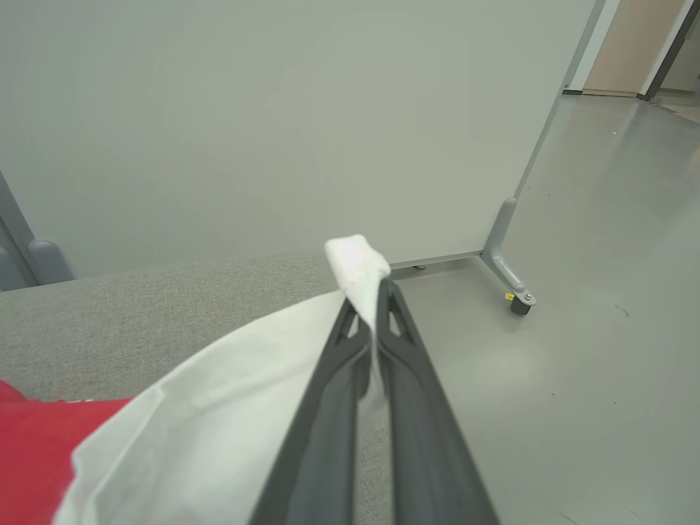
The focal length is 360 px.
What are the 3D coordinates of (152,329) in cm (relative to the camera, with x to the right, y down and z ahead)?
(-15.1, 5.1, 27.9)

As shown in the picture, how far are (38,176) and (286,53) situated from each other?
1.311 ft

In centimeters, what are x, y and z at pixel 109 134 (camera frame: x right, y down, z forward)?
(-34.3, -18.2, 51.2)

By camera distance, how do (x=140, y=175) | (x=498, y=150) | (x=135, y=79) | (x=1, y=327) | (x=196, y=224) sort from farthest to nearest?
(x=498, y=150) > (x=196, y=224) > (x=140, y=175) > (x=135, y=79) > (x=1, y=327)

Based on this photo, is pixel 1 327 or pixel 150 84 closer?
pixel 1 327

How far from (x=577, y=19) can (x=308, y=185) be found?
0.588 meters

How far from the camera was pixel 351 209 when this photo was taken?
75.2 centimetres

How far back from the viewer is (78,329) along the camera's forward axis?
0.269m

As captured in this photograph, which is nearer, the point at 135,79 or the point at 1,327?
the point at 1,327

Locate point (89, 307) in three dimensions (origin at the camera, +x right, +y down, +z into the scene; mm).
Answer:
(-207, 36, 287)

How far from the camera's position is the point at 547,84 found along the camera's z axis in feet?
2.334

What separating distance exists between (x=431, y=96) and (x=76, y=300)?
0.607 m

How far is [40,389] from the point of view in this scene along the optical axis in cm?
23.0

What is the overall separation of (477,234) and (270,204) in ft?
1.866

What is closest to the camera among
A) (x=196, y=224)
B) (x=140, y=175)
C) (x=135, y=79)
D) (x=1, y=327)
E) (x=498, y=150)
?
(x=1, y=327)

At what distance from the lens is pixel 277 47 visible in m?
0.513

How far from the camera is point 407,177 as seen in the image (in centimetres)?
74.8

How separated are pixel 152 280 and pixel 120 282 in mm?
25

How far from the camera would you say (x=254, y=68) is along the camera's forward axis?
521mm

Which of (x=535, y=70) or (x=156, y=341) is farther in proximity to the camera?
(x=535, y=70)

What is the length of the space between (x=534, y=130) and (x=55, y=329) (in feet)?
2.885

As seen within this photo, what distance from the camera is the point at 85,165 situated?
1.731 ft

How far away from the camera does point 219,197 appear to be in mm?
634
